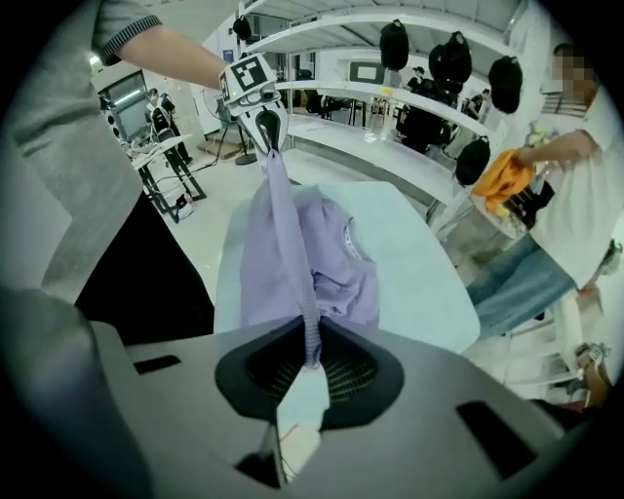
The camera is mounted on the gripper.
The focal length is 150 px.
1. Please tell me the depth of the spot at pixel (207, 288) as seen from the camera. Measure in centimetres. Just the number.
89.5
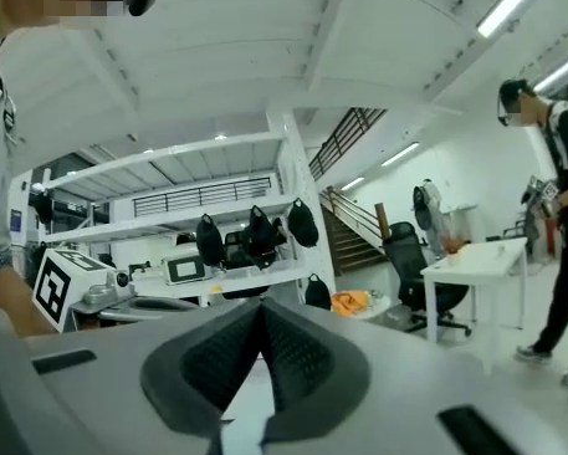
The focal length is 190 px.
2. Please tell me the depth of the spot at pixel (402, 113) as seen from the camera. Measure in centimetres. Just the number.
282.6
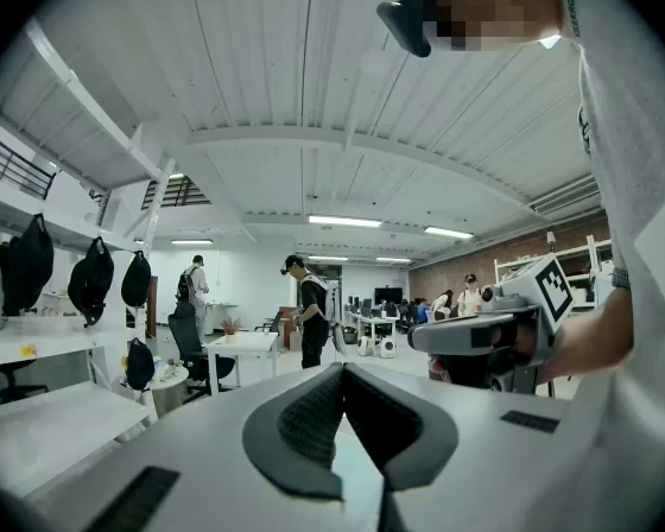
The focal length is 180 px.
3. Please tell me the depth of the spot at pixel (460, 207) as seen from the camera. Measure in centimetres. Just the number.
281.5
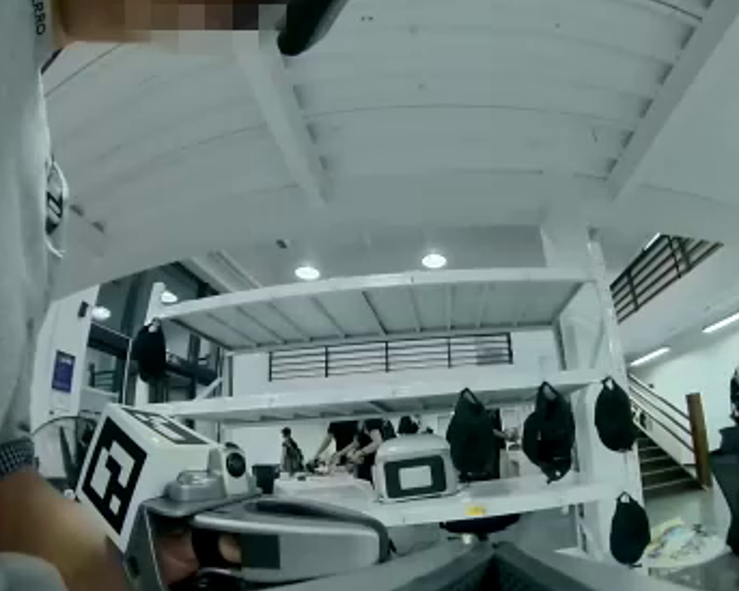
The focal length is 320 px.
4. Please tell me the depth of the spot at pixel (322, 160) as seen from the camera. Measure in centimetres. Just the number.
208.2
